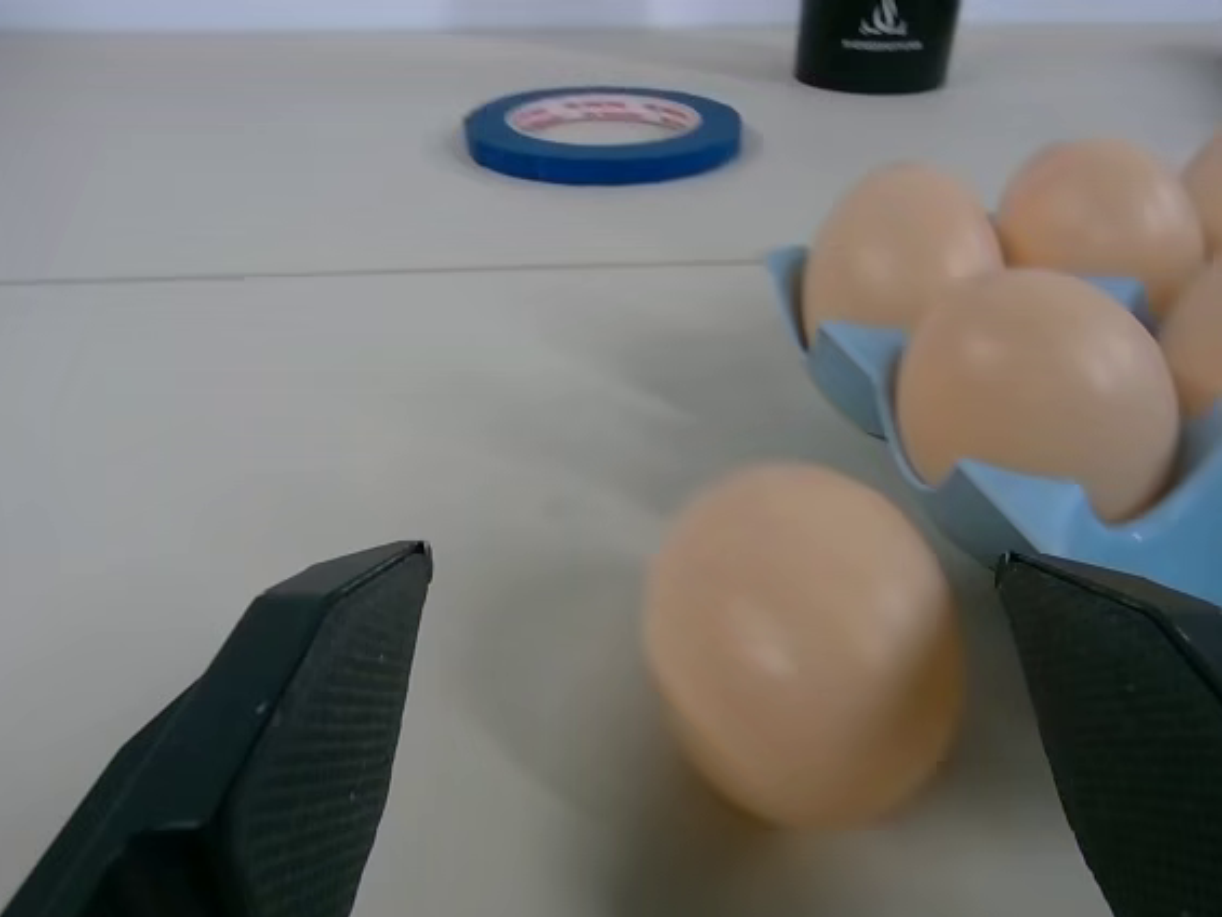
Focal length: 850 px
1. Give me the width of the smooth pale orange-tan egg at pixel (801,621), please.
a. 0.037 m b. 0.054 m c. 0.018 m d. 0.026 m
a
